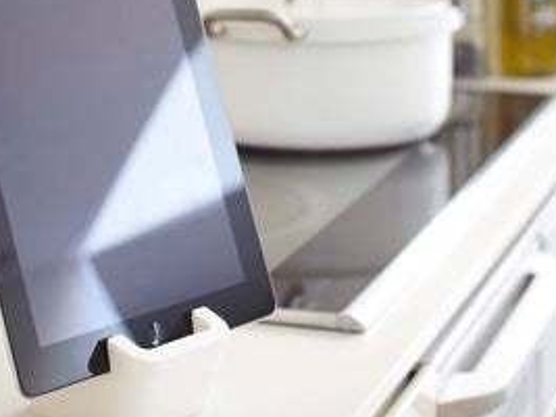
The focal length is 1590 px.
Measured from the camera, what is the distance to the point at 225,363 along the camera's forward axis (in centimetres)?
105

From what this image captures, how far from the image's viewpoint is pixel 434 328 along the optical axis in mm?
1149

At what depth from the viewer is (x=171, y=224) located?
38.5 inches

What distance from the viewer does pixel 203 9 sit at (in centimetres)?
168

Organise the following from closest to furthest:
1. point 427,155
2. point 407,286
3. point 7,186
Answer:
point 7,186 → point 407,286 → point 427,155

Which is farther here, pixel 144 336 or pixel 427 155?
pixel 427 155

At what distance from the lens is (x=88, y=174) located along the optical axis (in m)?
0.94

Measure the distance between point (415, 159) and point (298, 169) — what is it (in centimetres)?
12

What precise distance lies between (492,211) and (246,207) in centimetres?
48

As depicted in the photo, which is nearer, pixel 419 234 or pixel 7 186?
pixel 7 186

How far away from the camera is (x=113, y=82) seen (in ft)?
3.19

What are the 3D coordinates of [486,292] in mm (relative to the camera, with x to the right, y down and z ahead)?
(171, 69, 1324)

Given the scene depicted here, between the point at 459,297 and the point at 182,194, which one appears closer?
the point at 182,194

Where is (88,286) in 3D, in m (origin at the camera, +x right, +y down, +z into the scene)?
(-0.11, 0.04, 0.92)

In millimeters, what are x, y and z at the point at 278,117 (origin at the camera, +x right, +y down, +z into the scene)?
(0, -94, 1655)

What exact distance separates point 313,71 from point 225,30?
10 cm

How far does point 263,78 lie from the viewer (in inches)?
65.0

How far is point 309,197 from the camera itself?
1.53 meters

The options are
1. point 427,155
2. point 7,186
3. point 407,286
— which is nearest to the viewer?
point 7,186

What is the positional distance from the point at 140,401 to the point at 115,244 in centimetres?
9

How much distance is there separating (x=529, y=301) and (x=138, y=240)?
57 centimetres

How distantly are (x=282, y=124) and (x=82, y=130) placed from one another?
722 mm

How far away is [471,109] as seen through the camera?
189 cm
